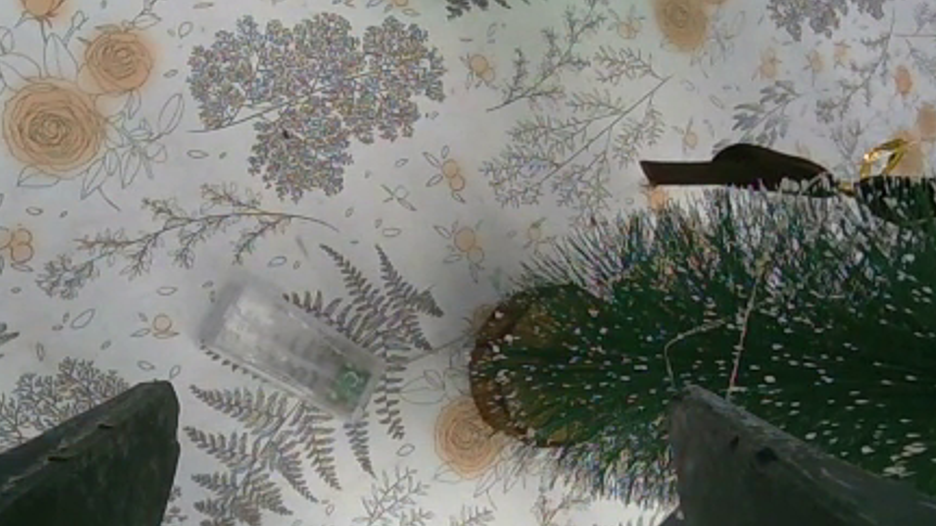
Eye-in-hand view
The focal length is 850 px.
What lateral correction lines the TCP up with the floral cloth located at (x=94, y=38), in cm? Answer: 14.3 centimetres left, more or less.
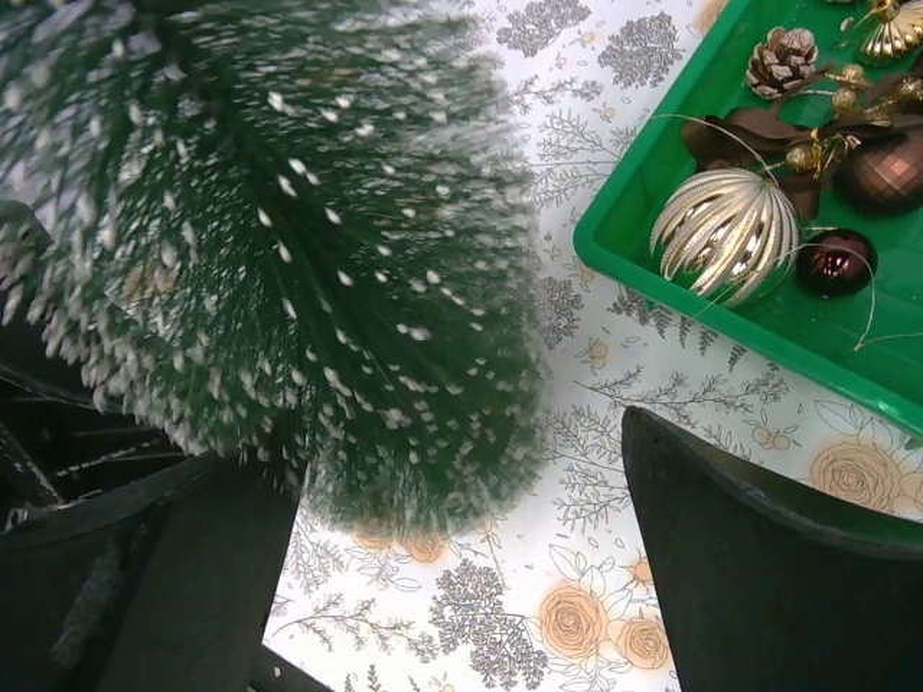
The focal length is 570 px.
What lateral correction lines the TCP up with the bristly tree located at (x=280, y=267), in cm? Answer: 2.6 centimetres left, more or less.
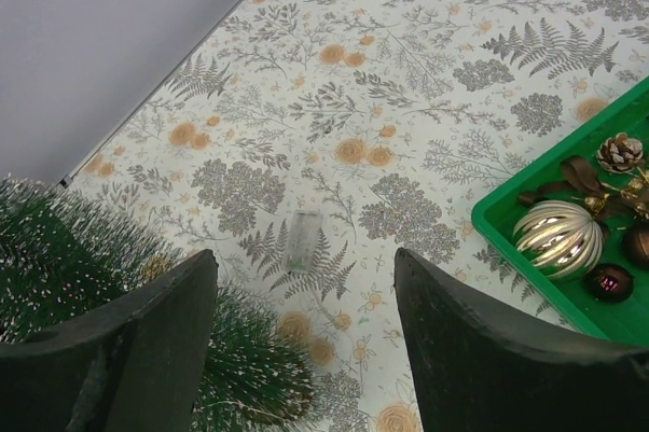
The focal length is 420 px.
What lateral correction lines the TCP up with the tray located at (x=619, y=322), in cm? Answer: 29.0 centimetres right, more or less.
